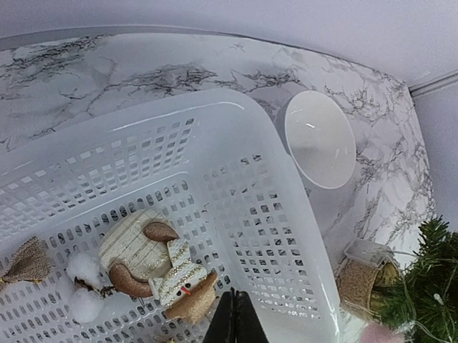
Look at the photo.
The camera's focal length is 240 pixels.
How far should I advance the hand so its fingertips are level with the fluffy pink pom-pom seen at (376, 332), in centimetres?
Around 4.5 cm forward.
Please identify which of the small white bowl seen at (312, 125) and the beige plush snowman ornament seen at (145, 259) is closest to the gripper fingertips.
the beige plush snowman ornament
In the wrist camera, up or down from the end effector centerline, how far is the fluffy pink pom-pom seen at (376, 332), in centimetres?
That's 15.2 cm down, gripper frame.
left shift needed to align gripper with the fluffy pink pom-pom seen at (376, 332)? Reply YES or NO.
NO
